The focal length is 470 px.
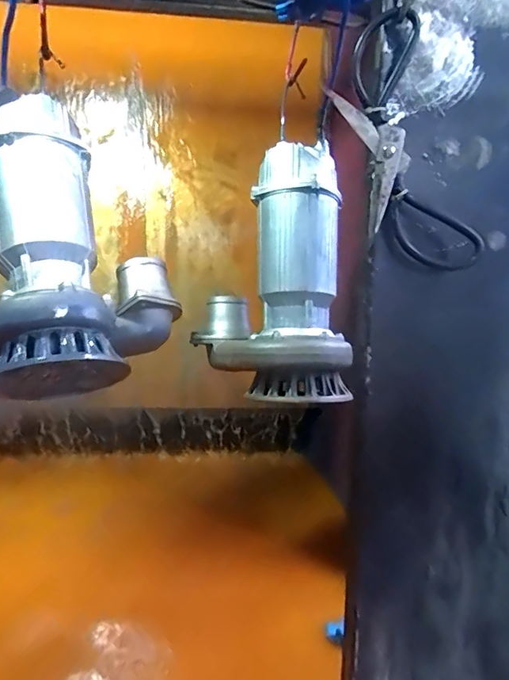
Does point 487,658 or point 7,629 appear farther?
point 7,629

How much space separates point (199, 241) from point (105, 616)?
1.009 metres

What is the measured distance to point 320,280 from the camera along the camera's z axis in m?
0.686

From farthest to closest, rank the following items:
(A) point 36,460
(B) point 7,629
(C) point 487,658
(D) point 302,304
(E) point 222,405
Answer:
(A) point 36,460
(E) point 222,405
(B) point 7,629
(D) point 302,304
(C) point 487,658

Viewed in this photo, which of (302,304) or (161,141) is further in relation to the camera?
(161,141)

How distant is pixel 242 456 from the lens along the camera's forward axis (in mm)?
1728

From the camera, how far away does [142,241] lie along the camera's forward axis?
138.9 centimetres

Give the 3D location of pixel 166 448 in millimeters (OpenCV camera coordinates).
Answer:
(-311, 375, 1665)

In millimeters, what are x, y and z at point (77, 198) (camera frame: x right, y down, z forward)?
(-229, -183, 588)

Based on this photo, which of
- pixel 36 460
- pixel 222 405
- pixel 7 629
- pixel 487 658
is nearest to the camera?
pixel 487 658

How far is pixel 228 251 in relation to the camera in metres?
1.415

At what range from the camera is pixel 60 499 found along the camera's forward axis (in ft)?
4.746

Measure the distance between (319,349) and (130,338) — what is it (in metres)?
0.261

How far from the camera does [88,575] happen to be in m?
1.222

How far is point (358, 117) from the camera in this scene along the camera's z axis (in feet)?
1.350

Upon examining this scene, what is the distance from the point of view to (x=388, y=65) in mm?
408

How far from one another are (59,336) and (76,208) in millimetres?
179

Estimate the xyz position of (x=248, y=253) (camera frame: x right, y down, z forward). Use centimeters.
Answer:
(-1.8, -26.8, 140.5)

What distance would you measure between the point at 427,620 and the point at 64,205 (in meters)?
0.604

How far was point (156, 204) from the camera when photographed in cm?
139.9

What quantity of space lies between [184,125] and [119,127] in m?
0.196

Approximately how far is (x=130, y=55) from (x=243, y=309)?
1022mm

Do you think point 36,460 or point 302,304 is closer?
point 302,304
